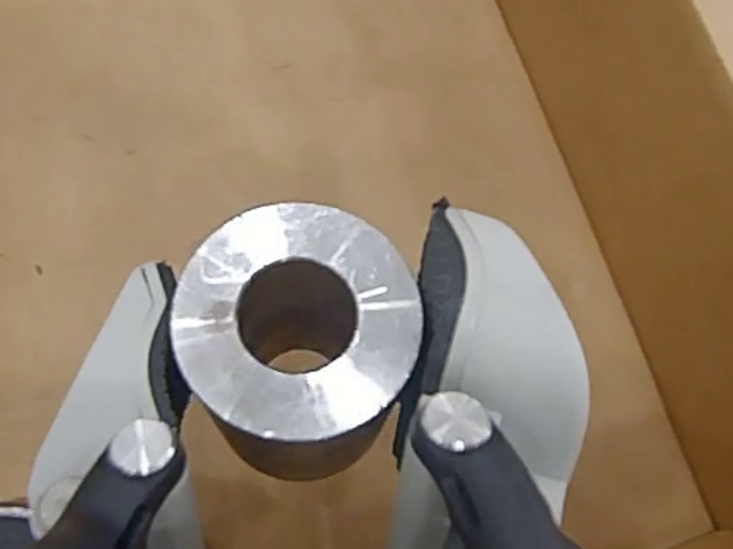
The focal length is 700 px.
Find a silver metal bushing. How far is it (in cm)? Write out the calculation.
Pixel: (318, 416)
Opposite edges: (224, 226), (377, 431)
Size in the image = √((377 - 224)² + (431 - 226)²) = 256 px
True size ≈ 3.9 cm
Distance from the camera = focal length × true size / size in the image = 700 × 3.9 / 256 = 10.7 cm
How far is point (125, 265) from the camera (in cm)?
19.2
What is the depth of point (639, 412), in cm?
18.1
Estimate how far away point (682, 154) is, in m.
0.150
